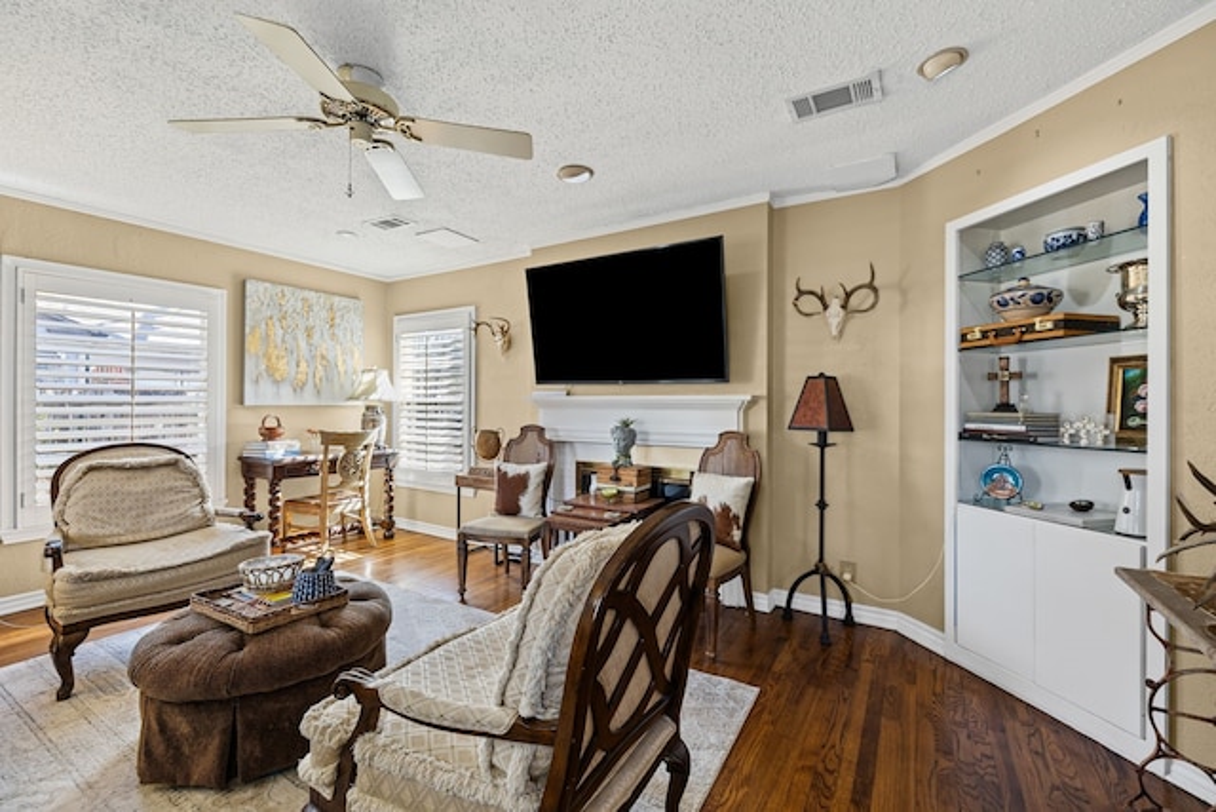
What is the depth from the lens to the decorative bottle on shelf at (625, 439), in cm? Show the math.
Edge pixels: (622, 418), (627, 466)
True size across the line of sight: about 34.6 cm
Size in pixels = sqrt((627 - 622)^2 + (466 - 418)^2) = 48 px
Focal length: about 540 px
Distance from the camera = focal length * true size / size in pixels = 540 * 34.6 / 48 = 389.2 cm
